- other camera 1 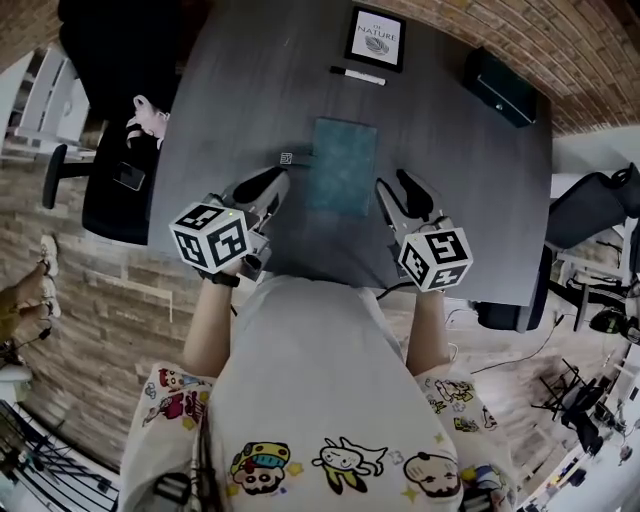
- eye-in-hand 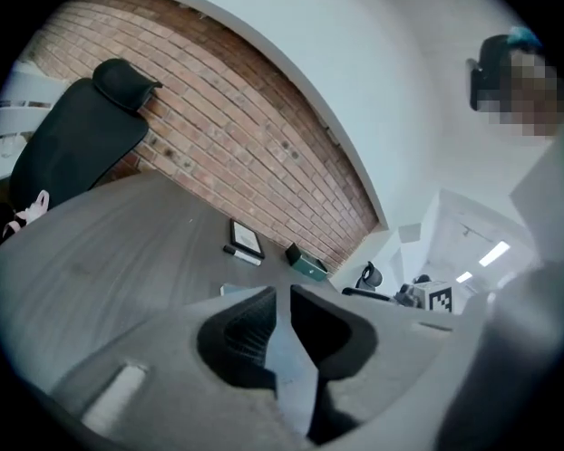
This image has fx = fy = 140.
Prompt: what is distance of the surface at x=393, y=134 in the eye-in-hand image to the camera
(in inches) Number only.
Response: 23.9

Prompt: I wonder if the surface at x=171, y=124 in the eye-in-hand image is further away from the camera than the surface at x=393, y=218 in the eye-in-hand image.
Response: No.

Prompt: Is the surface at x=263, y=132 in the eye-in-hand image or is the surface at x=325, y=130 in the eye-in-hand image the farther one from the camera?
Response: surface at x=325, y=130 in the eye-in-hand image

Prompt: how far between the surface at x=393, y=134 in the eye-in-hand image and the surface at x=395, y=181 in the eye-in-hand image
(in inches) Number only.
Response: 13.3

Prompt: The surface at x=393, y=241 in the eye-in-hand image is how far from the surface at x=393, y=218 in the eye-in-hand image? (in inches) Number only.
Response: 11.2

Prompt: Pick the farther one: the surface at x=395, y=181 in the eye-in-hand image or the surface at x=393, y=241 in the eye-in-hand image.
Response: surface at x=393, y=241 in the eye-in-hand image

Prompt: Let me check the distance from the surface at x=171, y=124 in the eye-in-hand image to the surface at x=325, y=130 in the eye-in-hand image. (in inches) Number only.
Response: 28.6

